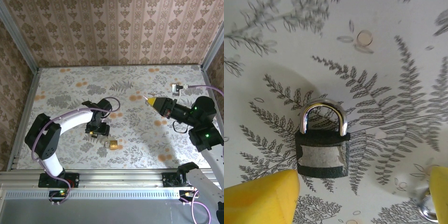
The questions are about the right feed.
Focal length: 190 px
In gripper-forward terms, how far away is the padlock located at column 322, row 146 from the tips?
1.6 centimeters

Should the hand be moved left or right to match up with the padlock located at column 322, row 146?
left

